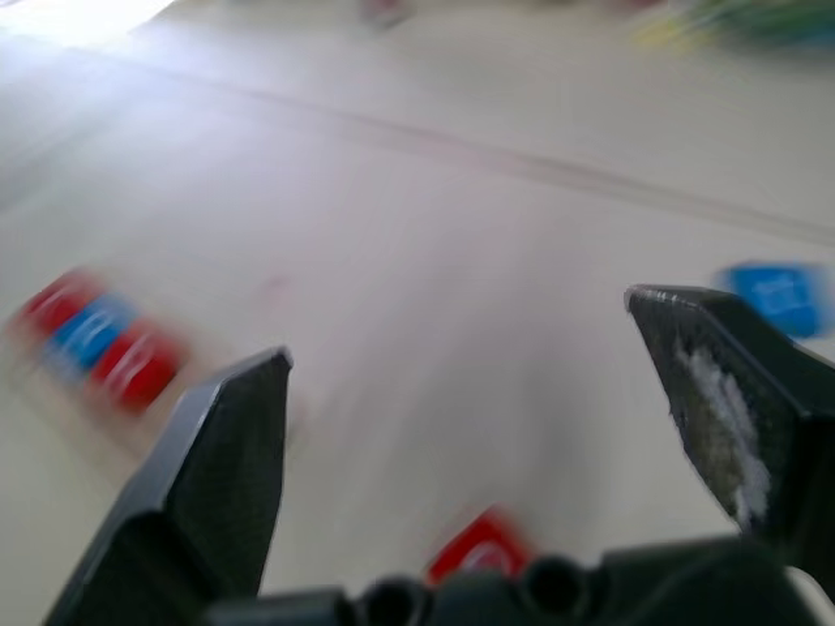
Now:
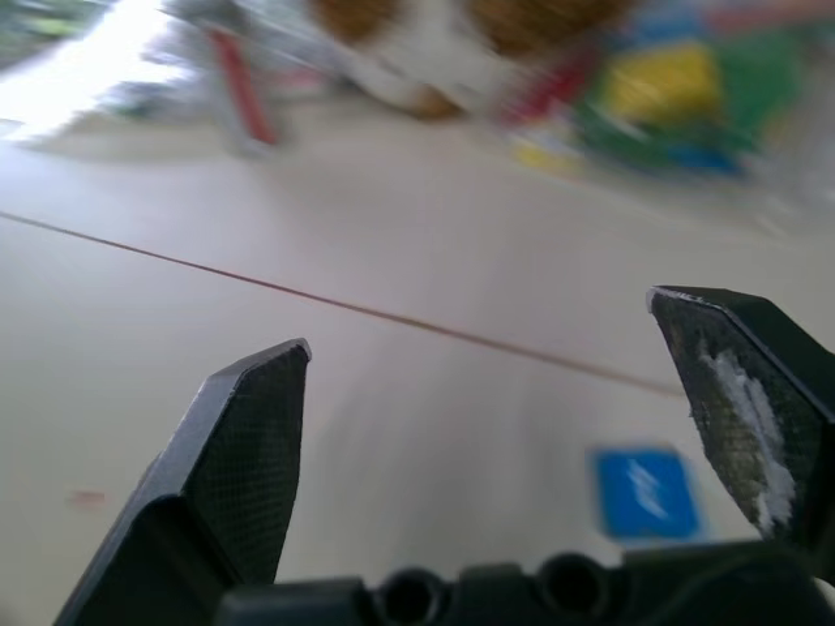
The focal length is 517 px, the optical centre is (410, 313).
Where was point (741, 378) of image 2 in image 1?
on the gripper
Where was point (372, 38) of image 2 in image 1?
out of view
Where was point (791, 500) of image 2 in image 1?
on the gripper
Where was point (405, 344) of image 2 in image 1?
[599, 211]
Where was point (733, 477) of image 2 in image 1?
on the gripper
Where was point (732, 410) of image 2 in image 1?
on the gripper
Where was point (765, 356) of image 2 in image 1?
on the gripper
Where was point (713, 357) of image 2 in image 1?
on the gripper
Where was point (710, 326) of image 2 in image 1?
on the gripper
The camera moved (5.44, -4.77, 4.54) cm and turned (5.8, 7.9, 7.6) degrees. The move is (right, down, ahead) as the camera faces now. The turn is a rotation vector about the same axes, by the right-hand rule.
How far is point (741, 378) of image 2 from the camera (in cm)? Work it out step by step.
Match in image 1: it moves with the camera, so can't triangulate
Estimated depth ≈ 7.1 cm
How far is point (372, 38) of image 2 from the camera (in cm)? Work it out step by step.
Match in image 1: out of view, so can't triangulate
Estimated depth ≈ 28.8 cm
